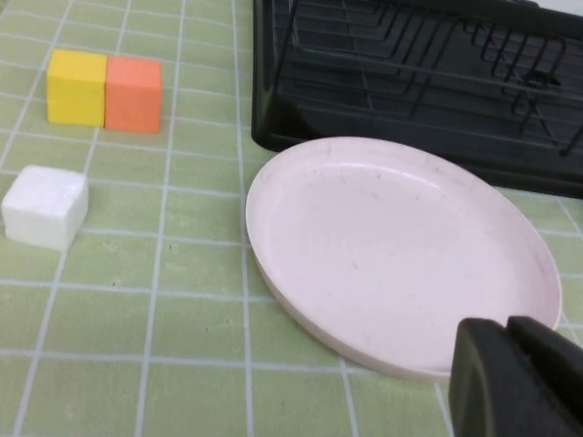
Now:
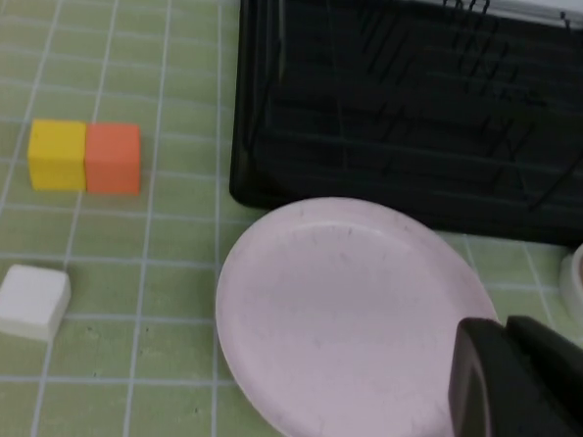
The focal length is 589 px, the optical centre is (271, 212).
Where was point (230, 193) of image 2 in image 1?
[253, 139]
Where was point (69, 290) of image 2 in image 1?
[87, 199]
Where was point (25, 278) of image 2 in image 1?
[41, 176]
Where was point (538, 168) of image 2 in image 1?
[563, 130]
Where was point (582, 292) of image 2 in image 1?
out of view
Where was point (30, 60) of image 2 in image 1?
[48, 23]
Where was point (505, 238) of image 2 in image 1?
[538, 191]
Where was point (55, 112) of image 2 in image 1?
hidden
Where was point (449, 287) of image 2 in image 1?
[487, 228]
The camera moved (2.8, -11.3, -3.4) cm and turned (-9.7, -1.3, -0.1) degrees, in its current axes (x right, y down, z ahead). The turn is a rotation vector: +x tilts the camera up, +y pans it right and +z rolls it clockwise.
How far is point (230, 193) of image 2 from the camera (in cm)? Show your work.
In image 1: (253, 139)
Lens distortion: small
With the camera's turn undone = (253, 139) rotated by (9.7, 1.3, 0.1) degrees = (266, 35)
Shift in y = 35 - 193 = -158 px
Pixels from centre = 35 - 212 = -177 px
Depth = (focal length · move down - pixels from centre · move ahead) / shift = (589 · (-11.3) - (-177) · (-3.4)) / (-158) = (-6655.7 - 601.8) / (-158) = -7257.5 / (-158) = 45.9 cm
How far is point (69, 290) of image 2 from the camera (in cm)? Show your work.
In image 1: (87, 199)
Lens distortion: small
With the camera's turn undone = (87, 199) rotated by (9.7, 1.3, 0.1) degrees = (98, 98)
Shift in y = 98 - 290 = -192 px
Pixels from centre = 98 - 212 = -114 px
Depth = (focal length · move down - pixels from centre · move ahead) / shift = (589 · (-11.3) - (-114) · (-3.4)) / (-192) = (-6655.7 - 387.6) / (-192) = -7043.3 / (-192) = 36.7 cm
